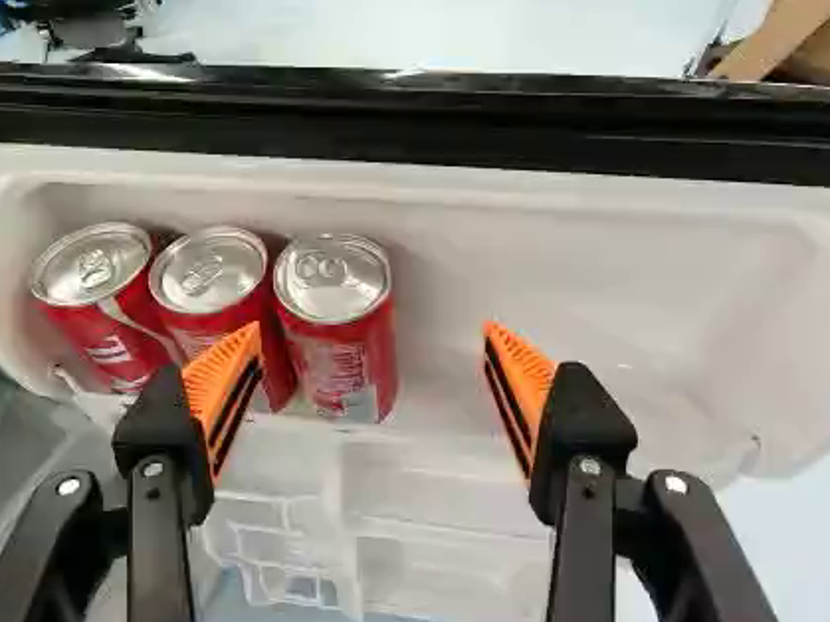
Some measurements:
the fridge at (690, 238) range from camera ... 204 mm
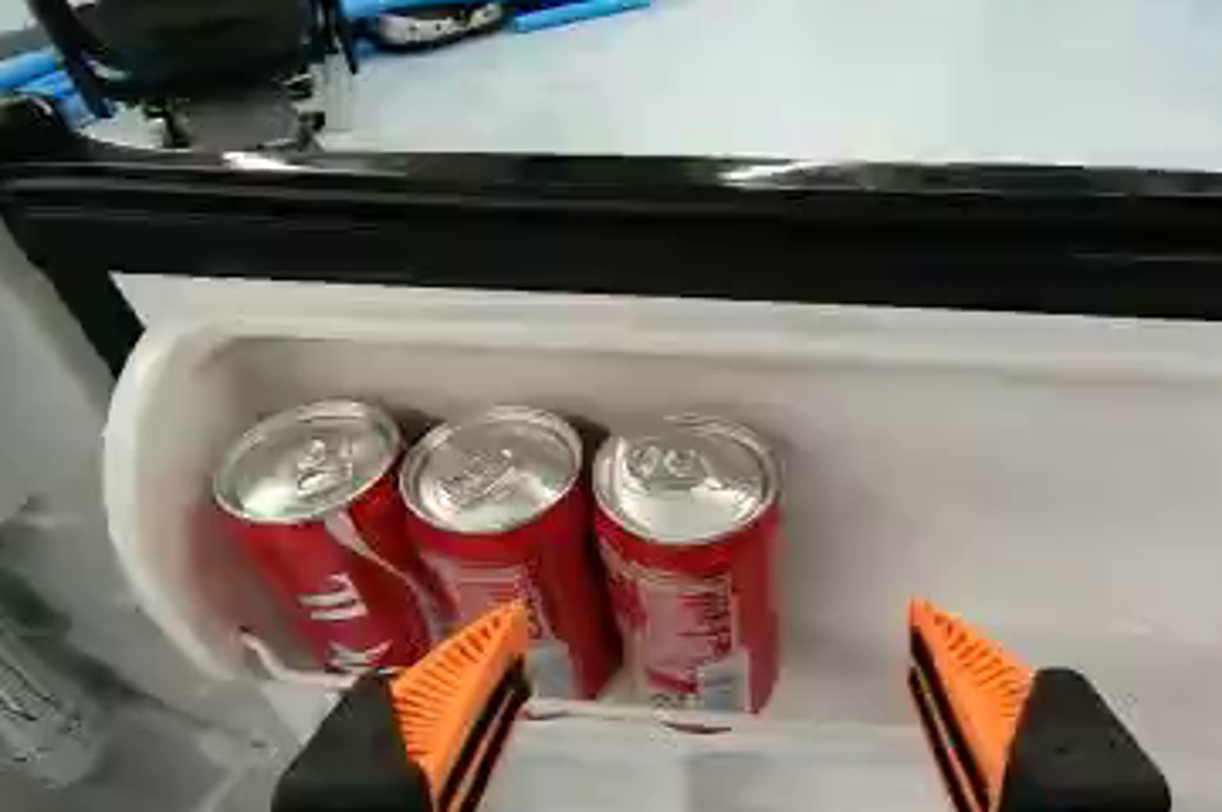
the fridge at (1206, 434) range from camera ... 234 mm
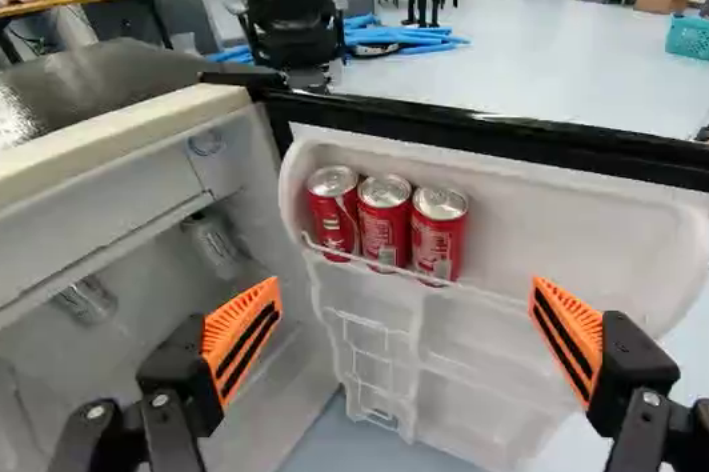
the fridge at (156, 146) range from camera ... 294 mm
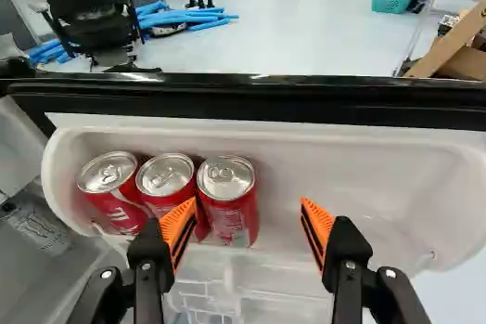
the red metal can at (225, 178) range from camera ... 198 mm
